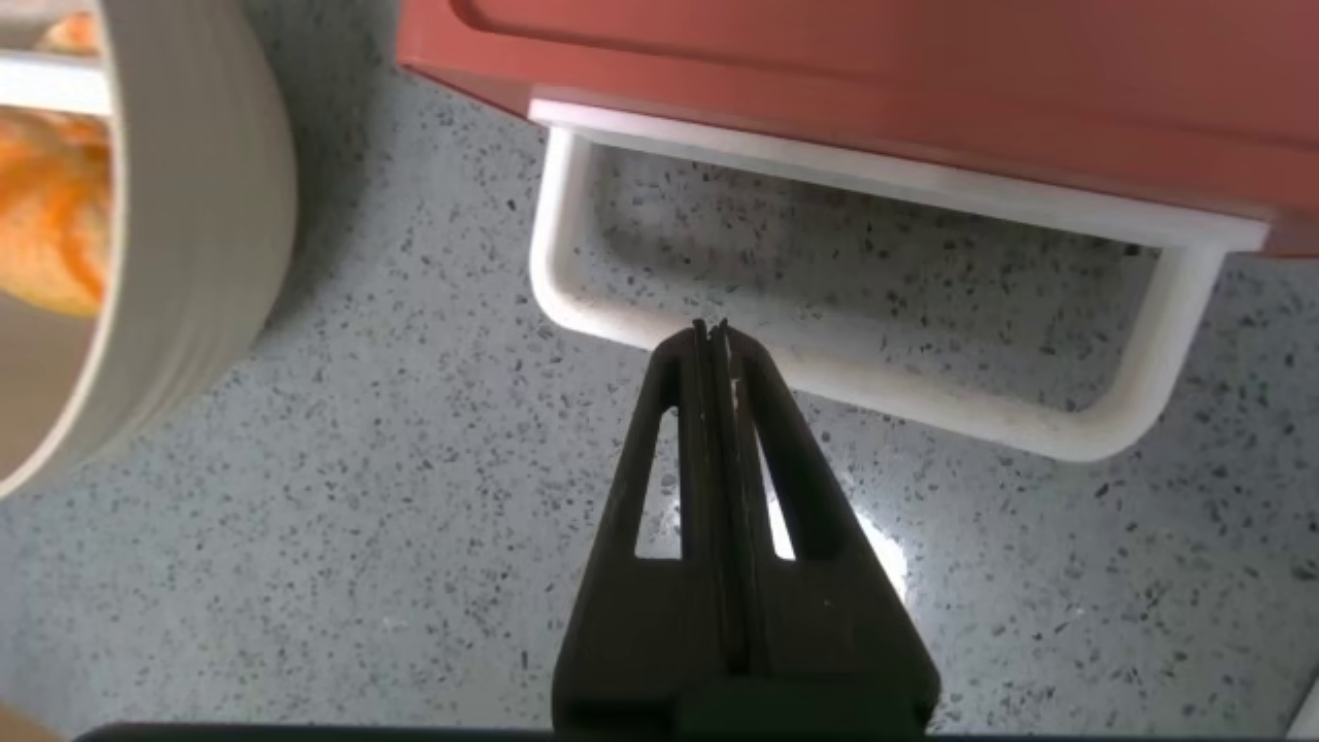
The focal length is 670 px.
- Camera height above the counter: 20.4 cm
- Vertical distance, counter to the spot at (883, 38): 7.7 cm
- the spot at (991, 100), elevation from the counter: 7.8 cm
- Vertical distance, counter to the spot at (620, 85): 7.9 cm
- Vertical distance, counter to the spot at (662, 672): 14.3 cm
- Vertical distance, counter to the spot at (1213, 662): 0.0 cm
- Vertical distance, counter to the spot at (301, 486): 0.0 cm
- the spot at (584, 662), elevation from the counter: 14.4 cm
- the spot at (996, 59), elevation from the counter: 7.7 cm
